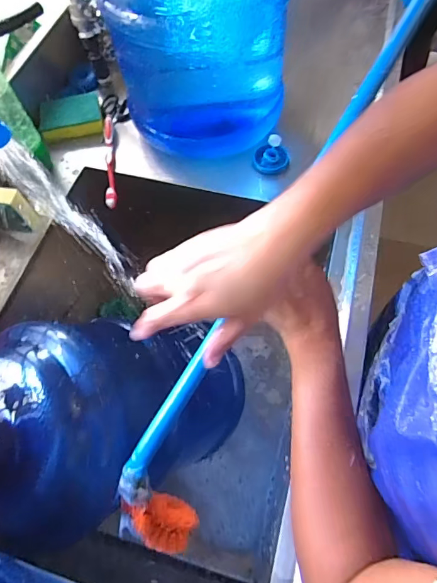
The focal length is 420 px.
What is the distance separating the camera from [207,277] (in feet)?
1.053

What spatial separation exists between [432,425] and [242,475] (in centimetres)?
61.8

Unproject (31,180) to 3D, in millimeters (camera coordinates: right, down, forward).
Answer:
(-138, -82, 309)

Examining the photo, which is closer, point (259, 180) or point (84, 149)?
point (259, 180)

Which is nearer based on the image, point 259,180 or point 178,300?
point 178,300

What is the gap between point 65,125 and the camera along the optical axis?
702 millimetres

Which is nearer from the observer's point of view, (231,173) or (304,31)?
(231,173)

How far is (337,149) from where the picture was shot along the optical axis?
0.329 meters

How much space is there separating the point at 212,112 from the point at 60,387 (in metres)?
0.482

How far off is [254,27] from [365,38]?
35.2 cm

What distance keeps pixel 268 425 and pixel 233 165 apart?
489 millimetres

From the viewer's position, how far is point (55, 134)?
708 millimetres

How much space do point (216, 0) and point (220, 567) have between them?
2.799 ft

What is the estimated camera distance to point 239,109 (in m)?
0.694

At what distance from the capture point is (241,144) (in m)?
0.674

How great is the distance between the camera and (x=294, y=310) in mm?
401

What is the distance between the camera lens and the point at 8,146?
0.932 feet

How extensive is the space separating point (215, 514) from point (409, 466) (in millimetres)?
603

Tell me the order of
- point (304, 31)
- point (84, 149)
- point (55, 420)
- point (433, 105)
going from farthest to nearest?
point (304, 31) → point (84, 149) → point (55, 420) → point (433, 105)

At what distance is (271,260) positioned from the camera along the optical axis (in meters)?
0.317

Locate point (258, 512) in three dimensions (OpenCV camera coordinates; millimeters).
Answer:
(71, 387, 762)

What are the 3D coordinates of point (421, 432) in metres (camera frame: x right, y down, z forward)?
(0.117, 0.081, 0.247)

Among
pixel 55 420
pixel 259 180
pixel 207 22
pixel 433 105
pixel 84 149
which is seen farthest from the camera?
pixel 84 149
